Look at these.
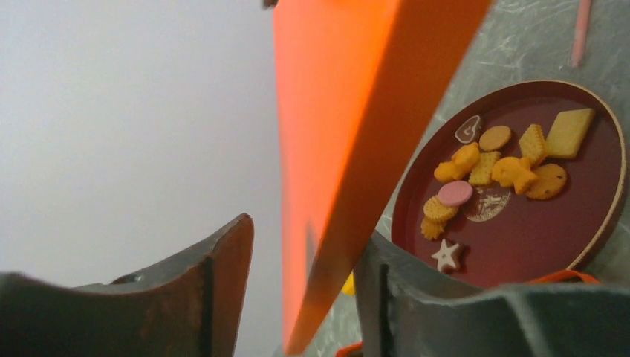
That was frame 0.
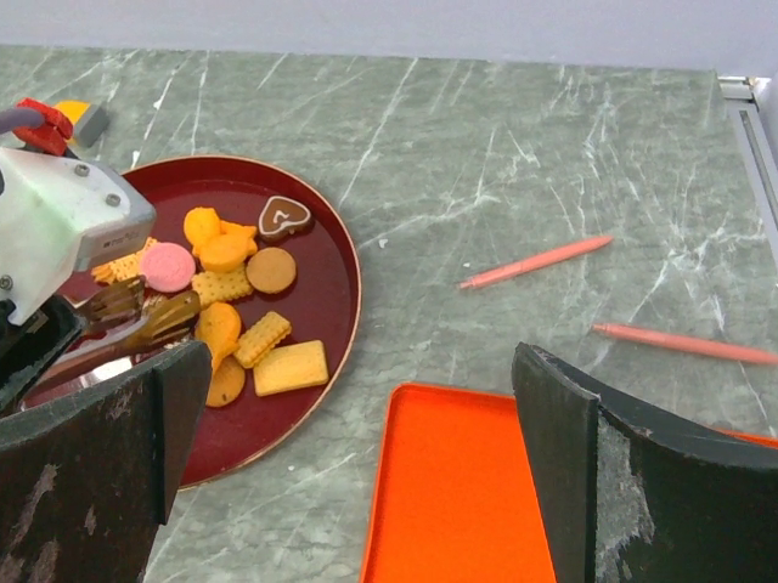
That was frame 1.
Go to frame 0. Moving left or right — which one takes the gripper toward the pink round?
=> right
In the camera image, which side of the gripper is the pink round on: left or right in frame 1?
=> left
